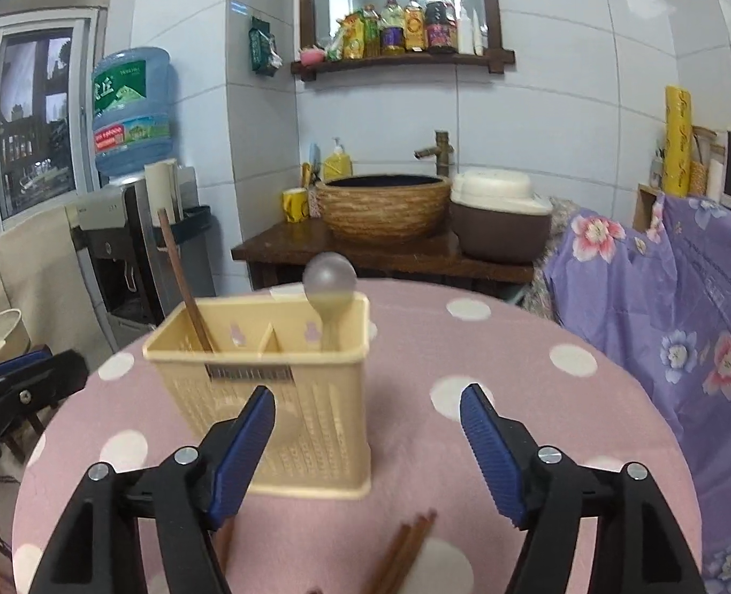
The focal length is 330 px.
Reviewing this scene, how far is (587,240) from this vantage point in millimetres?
612

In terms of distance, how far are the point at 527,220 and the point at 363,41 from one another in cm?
81.3

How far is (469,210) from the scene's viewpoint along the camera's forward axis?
0.652m

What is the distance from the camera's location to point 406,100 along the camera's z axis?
99.7cm

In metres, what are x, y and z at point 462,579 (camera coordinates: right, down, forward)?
(0.070, 0.205, 0.165)

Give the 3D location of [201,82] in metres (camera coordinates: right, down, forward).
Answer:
(-0.493, -0.648, 0.745)

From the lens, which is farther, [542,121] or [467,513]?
[542,121]

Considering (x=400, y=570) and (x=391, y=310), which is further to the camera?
(x=391, y=310)

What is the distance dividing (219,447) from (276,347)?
0.168 metres

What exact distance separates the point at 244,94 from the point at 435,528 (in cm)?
110.0

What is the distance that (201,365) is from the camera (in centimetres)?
17.3

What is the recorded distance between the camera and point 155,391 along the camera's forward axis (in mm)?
360

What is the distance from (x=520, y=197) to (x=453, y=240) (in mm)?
267

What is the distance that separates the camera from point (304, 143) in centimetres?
116.5

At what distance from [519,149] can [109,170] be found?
1.313m

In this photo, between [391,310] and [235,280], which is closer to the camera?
[391,310]

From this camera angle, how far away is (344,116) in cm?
108.2

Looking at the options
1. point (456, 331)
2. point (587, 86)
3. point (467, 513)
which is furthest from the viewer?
point (587, 86)

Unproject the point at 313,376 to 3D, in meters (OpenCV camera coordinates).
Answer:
(-0.028, 0.043, 0.173)

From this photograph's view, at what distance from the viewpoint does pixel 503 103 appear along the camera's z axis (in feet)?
2.961

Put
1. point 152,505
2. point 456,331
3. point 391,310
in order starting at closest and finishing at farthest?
1. point 152,505
2. point 456,331
3. point 391,310

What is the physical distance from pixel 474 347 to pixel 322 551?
32.2 cm

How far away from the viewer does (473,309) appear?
51.5cm
